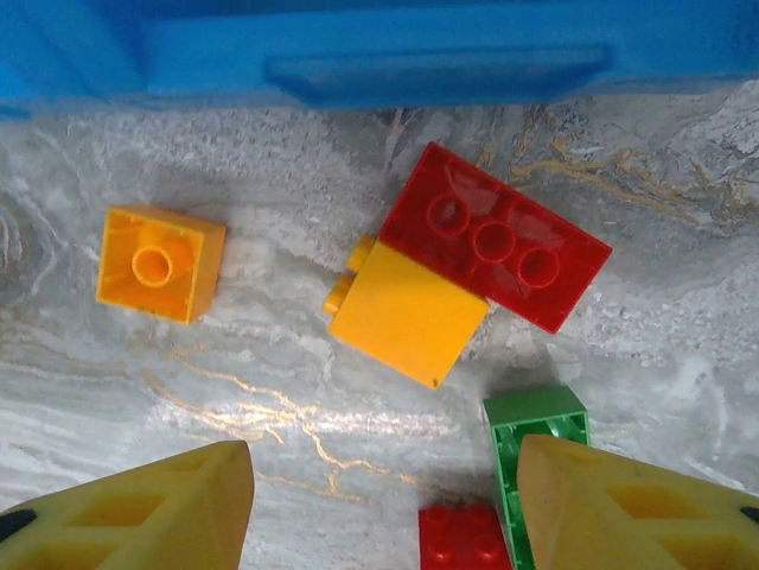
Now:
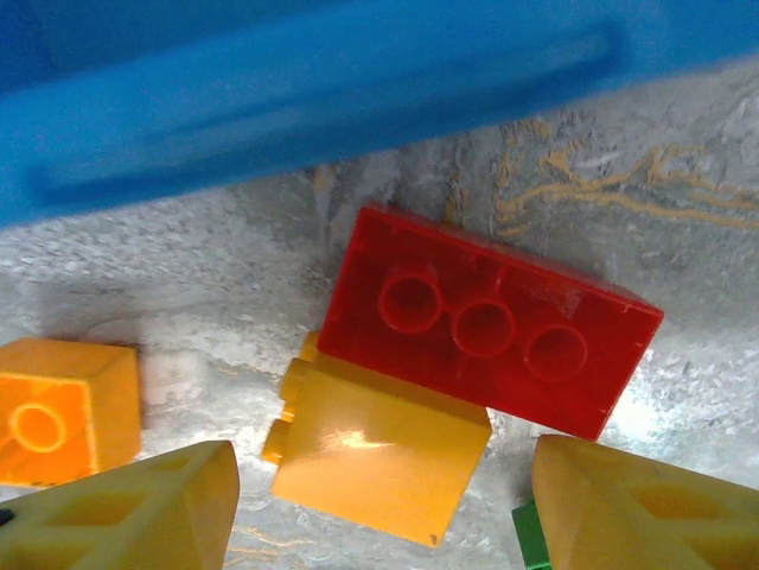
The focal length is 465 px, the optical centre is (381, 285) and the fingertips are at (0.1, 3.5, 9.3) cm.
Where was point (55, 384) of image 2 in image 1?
[177, 231]
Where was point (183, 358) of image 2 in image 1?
[258, 243]
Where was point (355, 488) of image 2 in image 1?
[386, 335]
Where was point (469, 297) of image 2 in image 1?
[487, 219]
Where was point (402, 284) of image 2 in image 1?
[445, 201]
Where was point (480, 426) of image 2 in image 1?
[482, 304]
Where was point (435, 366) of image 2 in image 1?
[456, 264]
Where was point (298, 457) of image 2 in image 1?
[353, 306]
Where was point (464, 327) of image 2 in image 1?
[480, 239]
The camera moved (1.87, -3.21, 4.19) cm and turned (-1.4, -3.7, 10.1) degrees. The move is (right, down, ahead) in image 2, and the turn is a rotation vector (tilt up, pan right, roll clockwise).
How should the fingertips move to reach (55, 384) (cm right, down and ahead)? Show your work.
Same point in image 1: (177, 231)
Lens distortion: small
Without the rotation = (177, 231) rotated by (1.4, 3.7, -10.1) degrees = (204, 254)
Disparity in x = 204 - 55 = 149 px
Pixels from centre = 204 - 381 = -177 px
Depth = (focal length * move right - pixels from centre * move ahead) / disparity = (465 * 1.87 - (-177) * 4.19) / 149 = (869.55 - (-741.63)) / 149 = 1611.18 / 149 = 10.8 cm
Right of the camera = (x - centre x) * depth / focal length = (55 - 381) * 10.8 / 465 = -7.6 cm
Down from the camera = (y - centre y) * depth / focal length = (384 - 285) * 10.8 / 465 = 2.3 cm
Offset = (right, down, depth) - fingertips = (-7.6, 2.3, 10.8) - (0.1, 3.5, 9.3) = (-7.7, -1.2, 1.5) cm
Would the fingertips close on that exact spot? no
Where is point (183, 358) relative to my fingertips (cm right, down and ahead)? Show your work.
Same point in image 1: (258, 243)
Lens distortion: small
Without the rotation = (258, 243) rotated by (1.4, 3.7, -10.1) degrees = (283, 252)
Disparity in y = 252 - 358 = -106 px
Pixels from centre = 252 - 285 = -33 px
Depth = (focal length * move down - pixels from centre * move ahead) / disparity = (465 * (-3.21) - (-33) * 4.19) / (-106) = (-1492.65 - (-138.27)) / (-106) = -1354.38 / (-106) = 12.8 cm
Right of the camera = (x - centre x) * depth / focal length = (183 - 381) * 12.8 / 465 = -5.5 cm
Down from the camera = (y - centre y) * depth / focal length = (358 - 285) * 12.8 / 465 = 2.0 cm
Offset = (right, down, depth) - fingertips = (-5.5, 2.0, 12.8) - (0.1, 3.5, 9.3) = (-5.6, -1.5, 3.5) cm
Would the fingertips close on that exact spot? no
